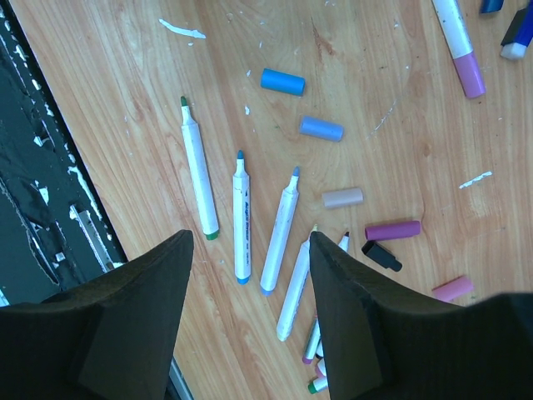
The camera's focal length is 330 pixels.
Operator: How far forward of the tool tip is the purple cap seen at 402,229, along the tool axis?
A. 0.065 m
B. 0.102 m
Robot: A.
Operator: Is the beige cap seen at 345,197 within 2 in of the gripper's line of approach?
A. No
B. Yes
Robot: A.
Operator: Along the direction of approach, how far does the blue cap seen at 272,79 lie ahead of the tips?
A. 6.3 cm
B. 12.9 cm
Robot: B.
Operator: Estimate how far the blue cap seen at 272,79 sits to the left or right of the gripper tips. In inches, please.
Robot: 0.5 in right
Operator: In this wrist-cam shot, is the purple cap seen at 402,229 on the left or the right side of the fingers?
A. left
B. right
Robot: B.
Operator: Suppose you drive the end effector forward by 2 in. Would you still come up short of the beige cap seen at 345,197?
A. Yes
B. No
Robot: A.
